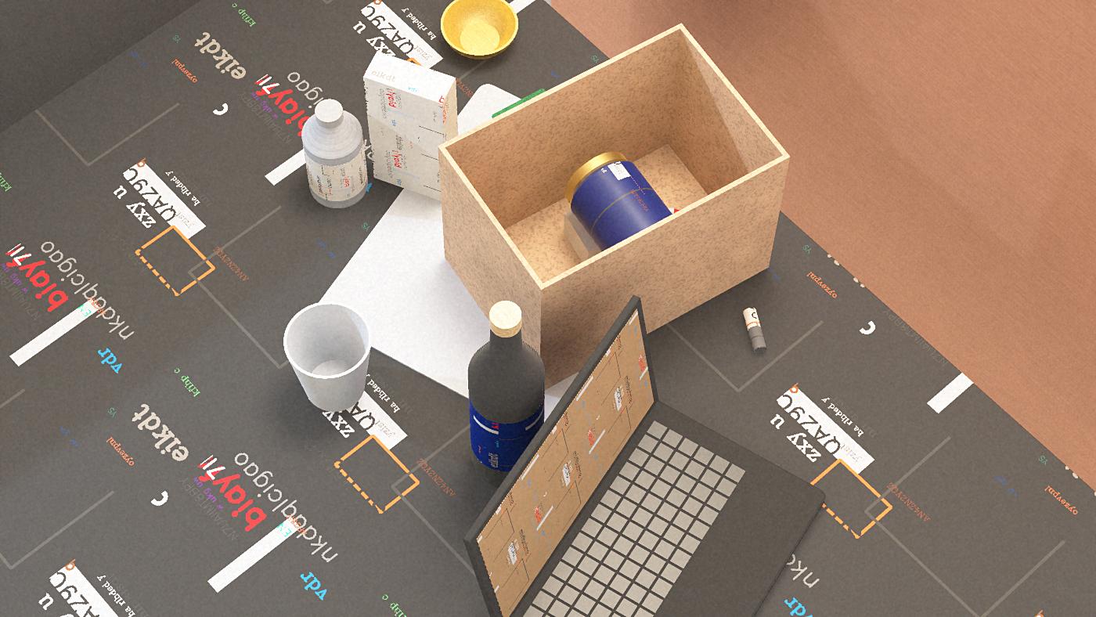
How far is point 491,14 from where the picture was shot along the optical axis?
2.528 m

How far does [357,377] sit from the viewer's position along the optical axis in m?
2.217

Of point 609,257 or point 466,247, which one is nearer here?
point 609,257

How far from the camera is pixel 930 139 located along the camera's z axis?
103.22 inches

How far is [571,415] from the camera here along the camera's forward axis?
2084mm

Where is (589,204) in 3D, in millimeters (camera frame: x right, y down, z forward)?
(44, -111, 2277)

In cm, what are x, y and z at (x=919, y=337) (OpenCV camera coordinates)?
(40.6, 3.2, 233.0)

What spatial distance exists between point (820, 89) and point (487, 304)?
673 millimetres

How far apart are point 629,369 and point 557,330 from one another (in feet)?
0.282

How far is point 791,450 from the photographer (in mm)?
2261

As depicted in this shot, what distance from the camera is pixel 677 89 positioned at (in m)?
2.345

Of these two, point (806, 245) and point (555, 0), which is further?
point (555, 0)

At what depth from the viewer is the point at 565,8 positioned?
3184 mm

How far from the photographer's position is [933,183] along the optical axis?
2.677 metres

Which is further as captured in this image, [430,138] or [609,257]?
[430,138]

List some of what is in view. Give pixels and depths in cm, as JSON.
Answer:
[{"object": "bottle", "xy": [504, 395], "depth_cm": 206.2}, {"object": "cup", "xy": [329, 353], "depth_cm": 229.4}]

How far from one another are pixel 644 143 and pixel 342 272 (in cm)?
37.2

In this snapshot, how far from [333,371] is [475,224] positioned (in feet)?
0.797
